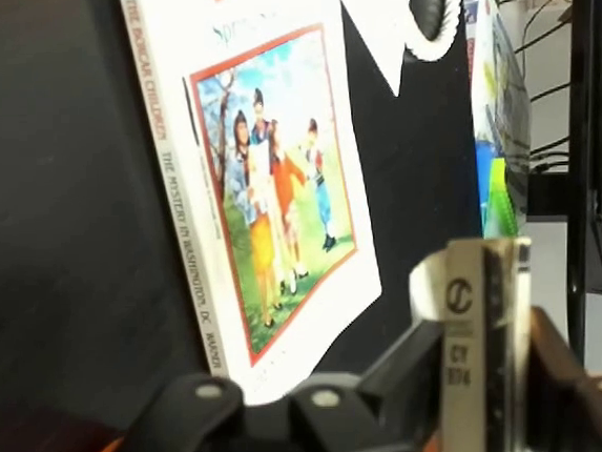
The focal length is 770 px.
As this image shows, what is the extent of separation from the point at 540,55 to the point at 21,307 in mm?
1398

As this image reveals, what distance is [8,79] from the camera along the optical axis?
195 millimetres

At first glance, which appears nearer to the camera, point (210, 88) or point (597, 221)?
point (210, 88)

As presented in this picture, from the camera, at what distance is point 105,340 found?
0.227 meters

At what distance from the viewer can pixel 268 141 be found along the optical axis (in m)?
0.297

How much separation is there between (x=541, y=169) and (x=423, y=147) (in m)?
0.872

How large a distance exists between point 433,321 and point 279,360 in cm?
16.4

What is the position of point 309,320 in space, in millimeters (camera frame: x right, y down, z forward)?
(4, 41, 330)

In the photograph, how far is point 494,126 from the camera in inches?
42.43

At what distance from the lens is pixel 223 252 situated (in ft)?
0.874

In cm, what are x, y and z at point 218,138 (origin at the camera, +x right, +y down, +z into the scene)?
(-2.8, -2.9, 26.4)

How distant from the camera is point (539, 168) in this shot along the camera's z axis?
4.463 ft

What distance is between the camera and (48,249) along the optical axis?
207 millimetres

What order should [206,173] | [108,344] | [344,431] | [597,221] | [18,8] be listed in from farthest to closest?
[597,221]
[206,173]
[108,344]
[18,8]
[344,431]

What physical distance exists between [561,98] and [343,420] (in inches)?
55.07

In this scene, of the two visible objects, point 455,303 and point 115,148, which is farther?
point 115,148

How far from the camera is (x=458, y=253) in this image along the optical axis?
0.472 feet

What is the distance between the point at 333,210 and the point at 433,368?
0.214 meters

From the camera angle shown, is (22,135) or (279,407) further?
(22,135)

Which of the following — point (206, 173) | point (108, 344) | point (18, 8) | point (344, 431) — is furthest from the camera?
point (206, 173)

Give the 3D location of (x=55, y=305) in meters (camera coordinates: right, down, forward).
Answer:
(-0.066, 0.022, 0.209)

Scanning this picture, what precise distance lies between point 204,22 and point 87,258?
8.7 centimetres

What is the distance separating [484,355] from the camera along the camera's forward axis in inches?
5.55
